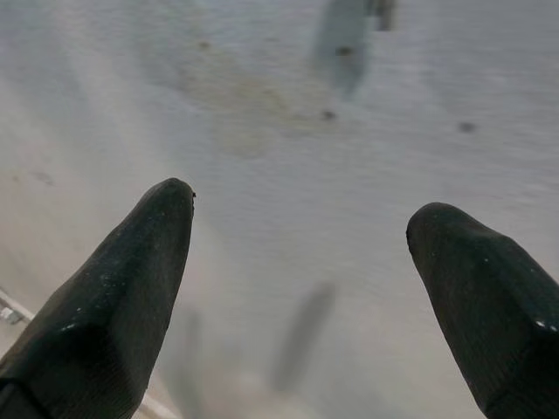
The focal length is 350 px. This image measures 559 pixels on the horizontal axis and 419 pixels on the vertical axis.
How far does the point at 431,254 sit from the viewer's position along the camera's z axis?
0.293 ft

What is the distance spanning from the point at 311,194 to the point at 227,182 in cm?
5.1

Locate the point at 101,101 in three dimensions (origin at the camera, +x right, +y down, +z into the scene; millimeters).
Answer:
(-105, -61, 211)

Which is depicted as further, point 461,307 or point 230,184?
point 230,184

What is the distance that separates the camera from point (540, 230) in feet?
0.38

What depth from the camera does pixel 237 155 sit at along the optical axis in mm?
179

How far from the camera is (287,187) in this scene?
6.81 inches

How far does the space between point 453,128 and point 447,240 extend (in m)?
0.05

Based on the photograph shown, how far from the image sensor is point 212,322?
302mm

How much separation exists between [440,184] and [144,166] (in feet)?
0.57

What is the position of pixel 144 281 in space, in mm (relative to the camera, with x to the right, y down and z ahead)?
(-25, 15, 66)

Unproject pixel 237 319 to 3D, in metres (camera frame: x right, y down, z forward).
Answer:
(-0.031, 0.090, 0.274)

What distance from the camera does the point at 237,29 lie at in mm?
138

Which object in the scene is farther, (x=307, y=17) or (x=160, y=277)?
(x=307, y=17)

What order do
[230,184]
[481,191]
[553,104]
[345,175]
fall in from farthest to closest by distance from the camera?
1. [230,184]
2. [345,175]
3. [481,191]
4. [553,104]

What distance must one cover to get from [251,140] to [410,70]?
7.9 centimetres

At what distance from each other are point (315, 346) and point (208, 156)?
0.14m

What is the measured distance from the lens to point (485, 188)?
0.12m

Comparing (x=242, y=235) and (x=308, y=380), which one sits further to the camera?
(x=308, y=380)

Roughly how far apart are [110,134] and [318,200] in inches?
5.71

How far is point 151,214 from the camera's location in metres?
0.08

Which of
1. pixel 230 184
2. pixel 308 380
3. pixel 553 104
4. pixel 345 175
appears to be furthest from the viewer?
pixel 308 380

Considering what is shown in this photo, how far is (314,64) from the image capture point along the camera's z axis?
0.13 meters
